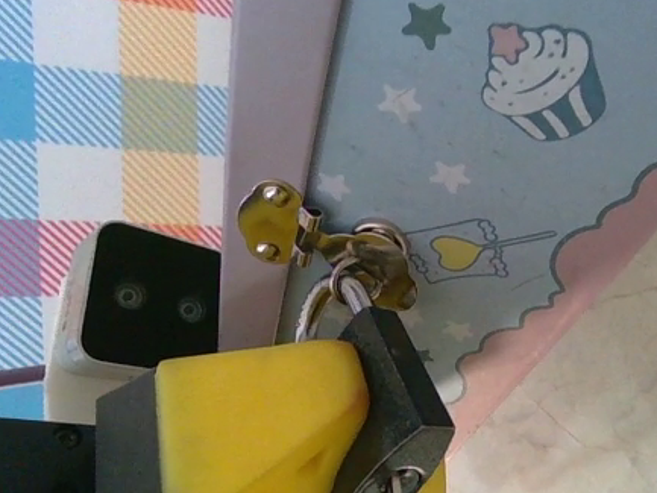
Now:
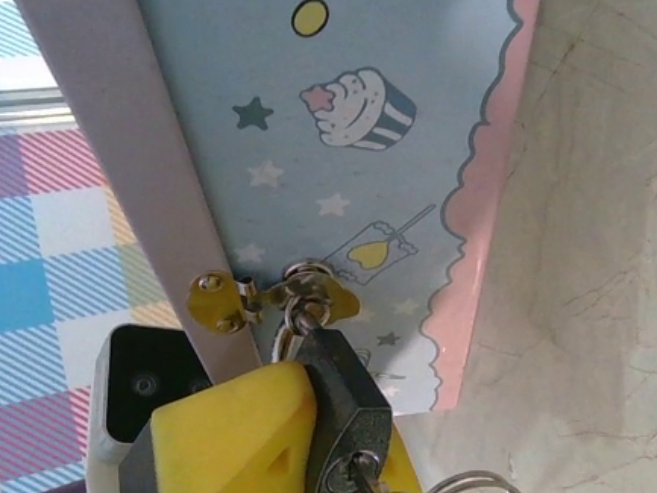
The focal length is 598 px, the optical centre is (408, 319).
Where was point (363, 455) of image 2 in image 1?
moved
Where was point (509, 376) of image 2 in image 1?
[558, 449]
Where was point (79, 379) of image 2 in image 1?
[53, 212]
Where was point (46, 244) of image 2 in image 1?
[41, 50]
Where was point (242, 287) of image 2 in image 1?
moved
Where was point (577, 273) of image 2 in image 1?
out of view
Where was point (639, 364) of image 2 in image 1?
out of view
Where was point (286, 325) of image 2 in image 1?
moved
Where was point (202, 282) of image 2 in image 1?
moved
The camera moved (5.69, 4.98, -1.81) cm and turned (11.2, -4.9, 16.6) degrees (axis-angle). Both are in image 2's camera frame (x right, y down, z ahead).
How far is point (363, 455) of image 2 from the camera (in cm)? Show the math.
In image 1: it moved, so can't triangulate
Depth ≈ 11.5 cm
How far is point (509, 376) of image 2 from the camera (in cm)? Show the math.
In image 1: (558, 449)
Lens distortion: small
With the camera's turn undone = (558, 449) rotated by (-11.2, 4.9, -16.6) degrees = (675, 521)
Disparity in x = 675 - 509 = 166 px
Pixels from centre = 675 - 408 = 267 px
Depth = (focal length · move right - pixels from centre · move ahead) / disparity = (598 · 5.69 - 267 · (-1.81)) / 166 = (3402.62 - (-483.27)) / 166 = 3885.89 / 166 = 23.4 cm
